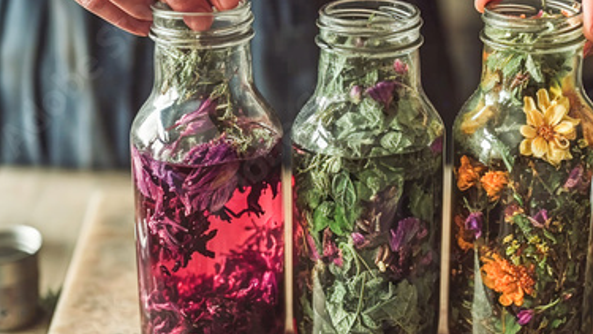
Now determine: the small tin cup seen at (3, 276) or the jar with green leaves seen at (527, 192), which is farther from the camera? Reply in plain English.
The small tin cup is the farther one.
Could you estimate how far the jar with purple liquid seen at (207, 201) is from the camera in cm? Reply in plain English.
Estimated at 72.3 centimeters.
